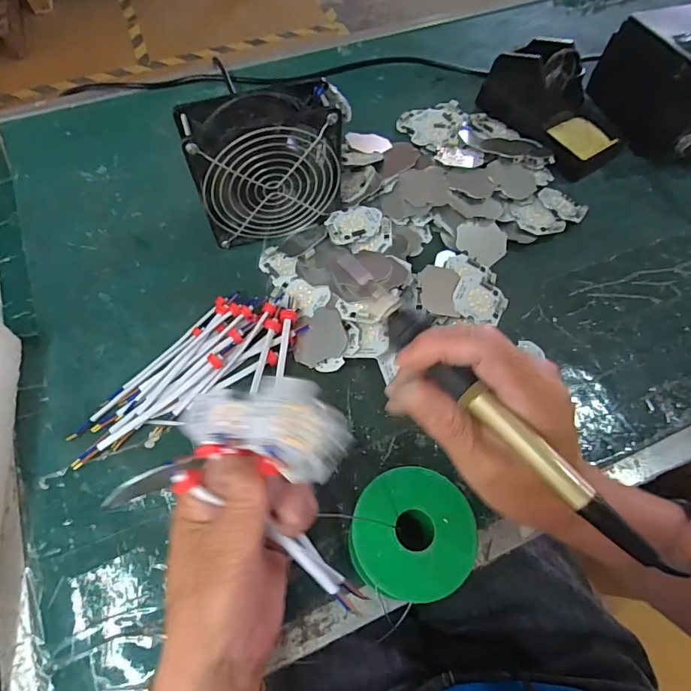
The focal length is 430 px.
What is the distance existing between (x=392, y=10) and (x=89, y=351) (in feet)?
6.72

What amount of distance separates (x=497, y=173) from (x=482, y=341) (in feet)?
0.96

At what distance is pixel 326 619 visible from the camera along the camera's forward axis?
0.28 metres

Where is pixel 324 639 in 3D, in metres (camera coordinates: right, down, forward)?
(-0.014, 0.187, 0.276)

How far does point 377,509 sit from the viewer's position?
0.24 meters

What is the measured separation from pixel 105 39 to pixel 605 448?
7.300 feet

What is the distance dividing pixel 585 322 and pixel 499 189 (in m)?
0.14

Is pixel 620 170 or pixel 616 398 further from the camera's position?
pixel 620 170

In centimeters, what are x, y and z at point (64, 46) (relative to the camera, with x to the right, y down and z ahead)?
(-109.4, -116.1, 168.8)

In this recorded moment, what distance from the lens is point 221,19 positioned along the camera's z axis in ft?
6.11

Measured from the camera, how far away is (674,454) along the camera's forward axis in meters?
0.33

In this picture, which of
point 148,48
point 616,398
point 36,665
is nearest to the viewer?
point 36,665

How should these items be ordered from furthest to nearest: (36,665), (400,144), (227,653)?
1. (400,144)
2. (36,665)
3. (227,653)

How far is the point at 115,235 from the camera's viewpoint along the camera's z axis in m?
0.41

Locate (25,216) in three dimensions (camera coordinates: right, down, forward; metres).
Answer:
(-0.309, -0.124, 0.419)

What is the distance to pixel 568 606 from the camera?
1.299 ft

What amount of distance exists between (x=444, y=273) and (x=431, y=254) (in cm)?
3.8

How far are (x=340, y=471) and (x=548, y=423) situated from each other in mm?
171

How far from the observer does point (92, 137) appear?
0.46m

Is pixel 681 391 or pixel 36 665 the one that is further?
pixel 681 391

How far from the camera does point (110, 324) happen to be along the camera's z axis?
36.9cm

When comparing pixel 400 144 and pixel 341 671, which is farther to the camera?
pixel 400 144

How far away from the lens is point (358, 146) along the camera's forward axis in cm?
45.8
